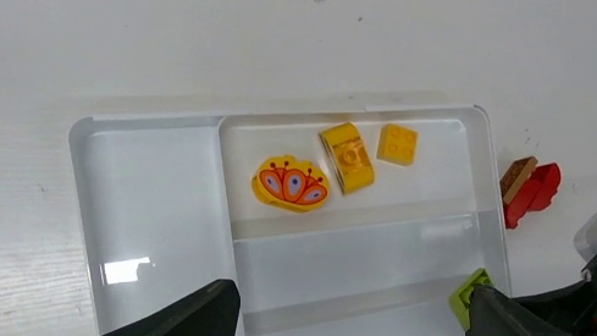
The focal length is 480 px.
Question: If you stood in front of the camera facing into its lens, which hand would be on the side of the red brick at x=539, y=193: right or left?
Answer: Left

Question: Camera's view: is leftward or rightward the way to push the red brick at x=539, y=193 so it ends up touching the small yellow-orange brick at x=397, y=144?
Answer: Leftward

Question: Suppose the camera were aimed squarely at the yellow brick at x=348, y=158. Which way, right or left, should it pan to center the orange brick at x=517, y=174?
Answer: Right

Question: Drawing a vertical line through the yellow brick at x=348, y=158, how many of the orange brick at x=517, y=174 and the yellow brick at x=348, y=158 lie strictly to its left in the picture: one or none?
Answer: None

